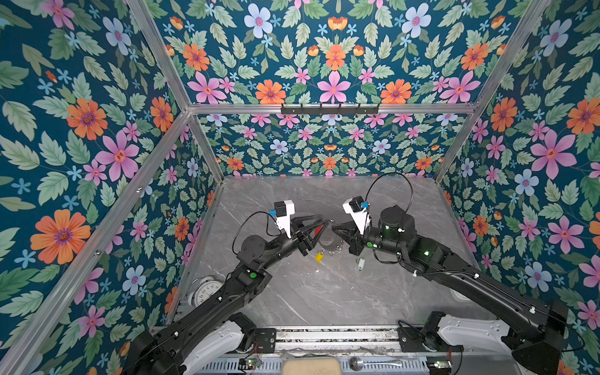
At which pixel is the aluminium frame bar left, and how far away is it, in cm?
(113, 224), 59.4 cm
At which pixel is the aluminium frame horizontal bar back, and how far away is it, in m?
(193, 110), 0.945 m
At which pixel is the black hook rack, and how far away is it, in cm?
(302, 110), 93.6 cm
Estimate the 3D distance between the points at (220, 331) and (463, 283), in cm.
59.0
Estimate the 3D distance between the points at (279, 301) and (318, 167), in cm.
67.9
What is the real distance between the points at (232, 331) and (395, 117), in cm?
99.4
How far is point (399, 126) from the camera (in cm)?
103.9
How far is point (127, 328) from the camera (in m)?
0.683
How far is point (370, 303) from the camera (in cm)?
83.4
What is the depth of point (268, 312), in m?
0.816
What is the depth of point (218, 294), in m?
0.513
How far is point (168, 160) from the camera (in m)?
0.867
